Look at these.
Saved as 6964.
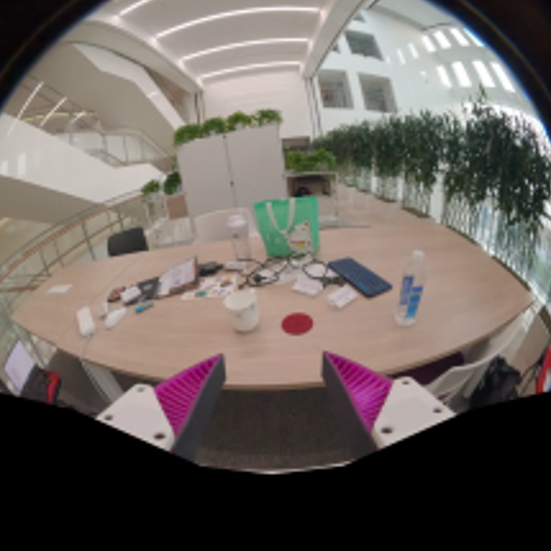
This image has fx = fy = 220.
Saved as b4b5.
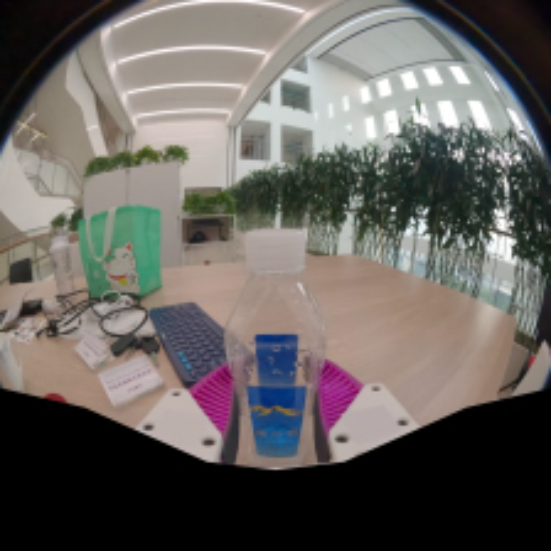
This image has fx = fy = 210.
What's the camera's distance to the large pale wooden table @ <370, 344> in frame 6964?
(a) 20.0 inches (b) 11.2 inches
a
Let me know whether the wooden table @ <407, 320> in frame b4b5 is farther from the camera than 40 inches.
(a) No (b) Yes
a
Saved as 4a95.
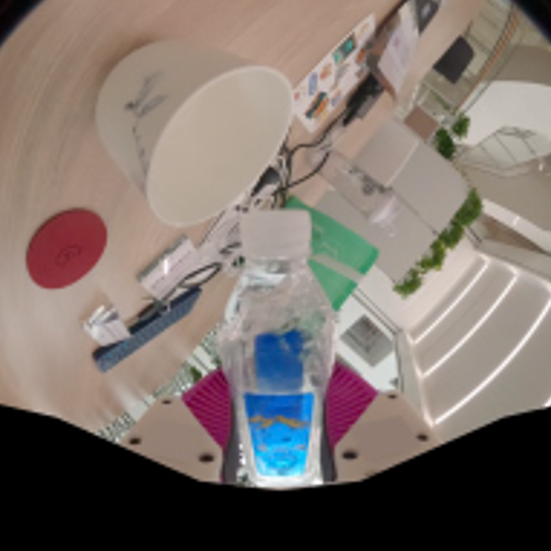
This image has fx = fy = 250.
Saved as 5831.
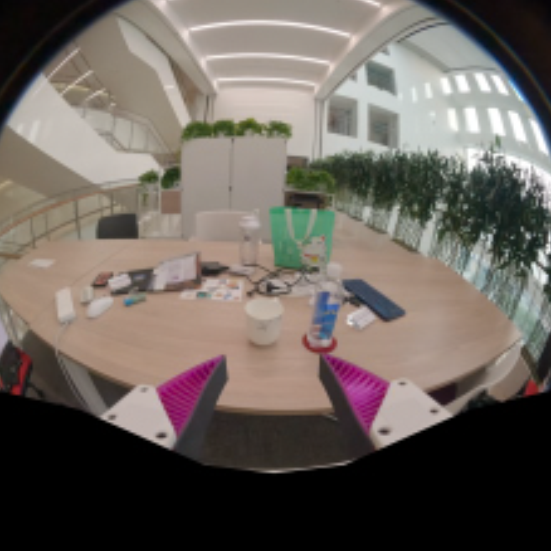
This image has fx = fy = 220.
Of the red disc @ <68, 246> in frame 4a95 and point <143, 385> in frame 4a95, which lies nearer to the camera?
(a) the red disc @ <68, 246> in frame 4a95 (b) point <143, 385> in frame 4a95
a
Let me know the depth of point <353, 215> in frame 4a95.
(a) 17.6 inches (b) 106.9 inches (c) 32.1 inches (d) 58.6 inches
b
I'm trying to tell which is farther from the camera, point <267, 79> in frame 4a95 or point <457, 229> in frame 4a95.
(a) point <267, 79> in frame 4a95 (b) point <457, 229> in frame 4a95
b
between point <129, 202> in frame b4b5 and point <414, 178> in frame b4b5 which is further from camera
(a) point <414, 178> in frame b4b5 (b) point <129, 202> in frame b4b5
b
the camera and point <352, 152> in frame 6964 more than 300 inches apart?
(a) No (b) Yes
a
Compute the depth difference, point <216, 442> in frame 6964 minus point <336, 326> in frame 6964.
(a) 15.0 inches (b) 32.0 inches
a
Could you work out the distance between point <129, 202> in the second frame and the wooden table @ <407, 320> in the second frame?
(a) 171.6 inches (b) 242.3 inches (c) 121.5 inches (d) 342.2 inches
c
